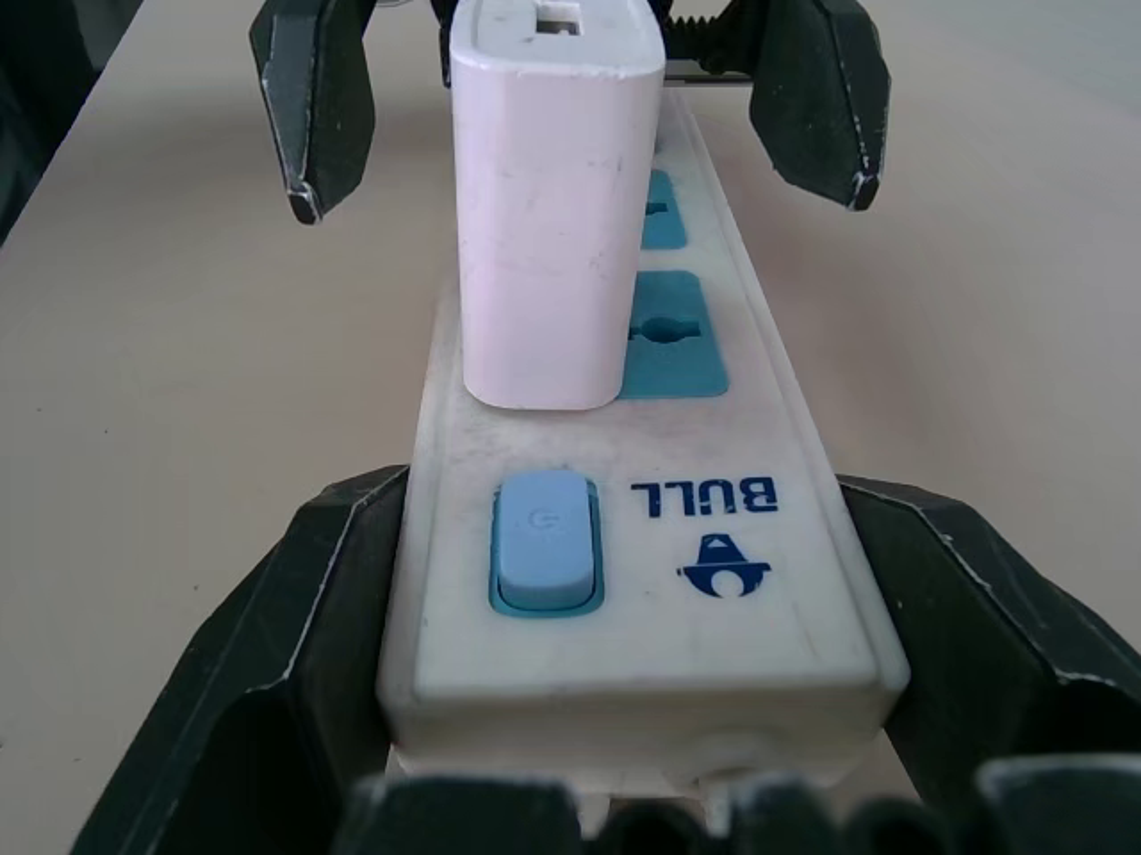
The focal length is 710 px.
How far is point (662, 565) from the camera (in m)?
0.080
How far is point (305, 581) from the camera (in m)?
0.067
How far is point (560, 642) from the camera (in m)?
0.074
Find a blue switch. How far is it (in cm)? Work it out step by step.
Pixel: (544, 538)
Opposite edges: (492, 542), (596, 542)
Size in the image = 596 − 492 = 104 px
Real size ≈ 1.2 cm
Depth = focal length × real size ÷ size in the image = 710 × 1.2 ÷ 104 = 8.2 cm
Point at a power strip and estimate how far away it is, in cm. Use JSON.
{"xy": [735, 651], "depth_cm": 7.3}
